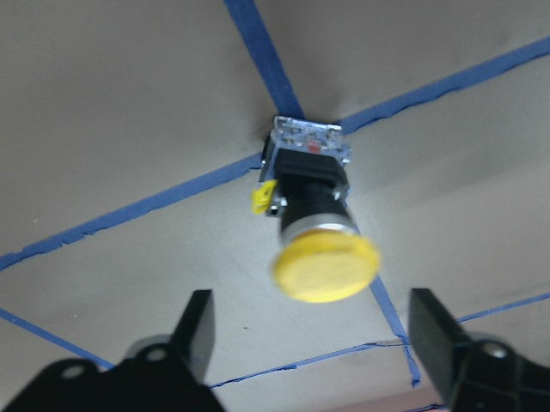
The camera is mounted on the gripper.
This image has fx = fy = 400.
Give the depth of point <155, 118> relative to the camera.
The depth is 179 mm.
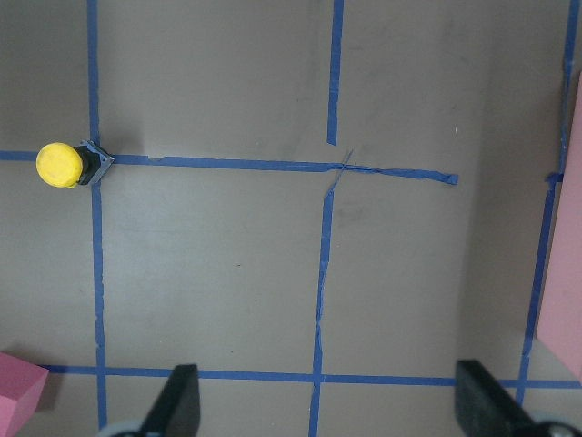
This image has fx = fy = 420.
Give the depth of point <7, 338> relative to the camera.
The depth is 466 mm.
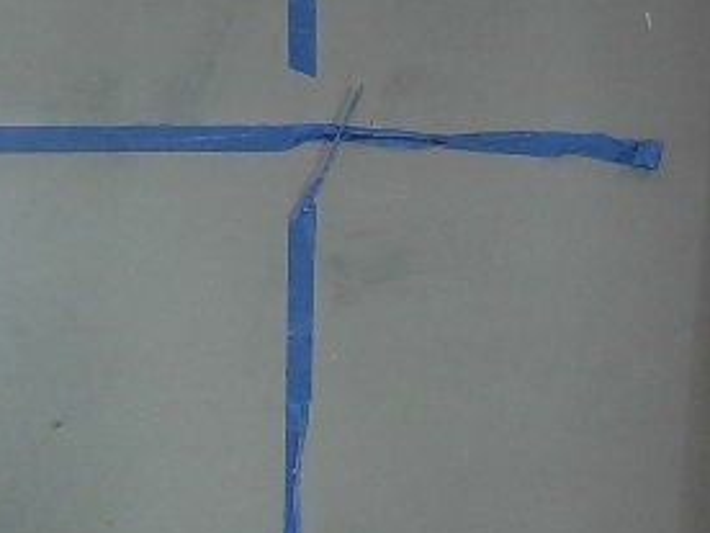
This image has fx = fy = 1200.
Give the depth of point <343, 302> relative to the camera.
The depth is 454 mm.
